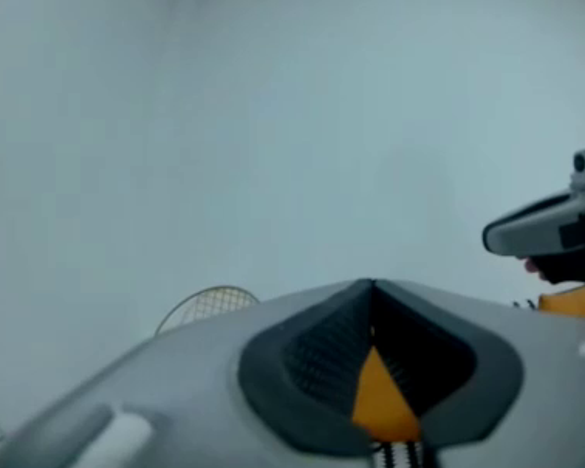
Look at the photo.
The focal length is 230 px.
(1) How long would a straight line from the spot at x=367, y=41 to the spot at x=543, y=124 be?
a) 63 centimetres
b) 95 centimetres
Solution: b)
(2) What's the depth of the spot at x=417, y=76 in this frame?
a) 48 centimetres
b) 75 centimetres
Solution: b)
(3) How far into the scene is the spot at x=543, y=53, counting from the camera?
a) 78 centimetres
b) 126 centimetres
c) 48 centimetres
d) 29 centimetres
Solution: c)
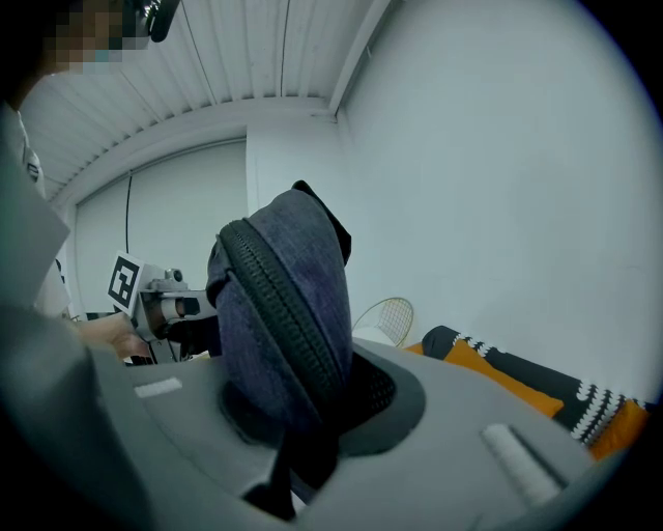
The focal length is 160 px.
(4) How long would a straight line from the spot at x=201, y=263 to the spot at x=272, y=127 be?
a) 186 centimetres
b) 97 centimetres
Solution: a)
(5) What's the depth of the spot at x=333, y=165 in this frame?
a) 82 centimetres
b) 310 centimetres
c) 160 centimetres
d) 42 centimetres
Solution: c)
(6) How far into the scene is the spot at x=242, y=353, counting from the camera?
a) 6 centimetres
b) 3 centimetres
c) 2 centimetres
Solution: a)
